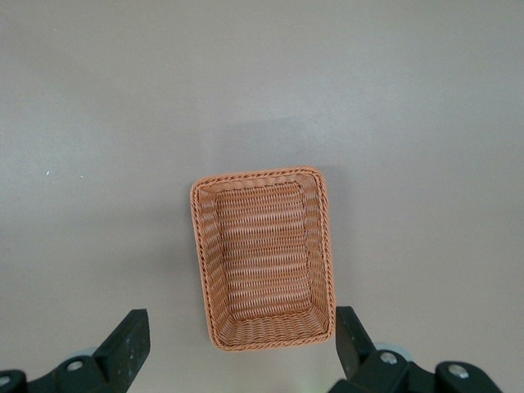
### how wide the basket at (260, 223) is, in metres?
roughly 0.239 metres

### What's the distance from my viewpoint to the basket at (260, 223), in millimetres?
Its depth is about 631 millimetres.

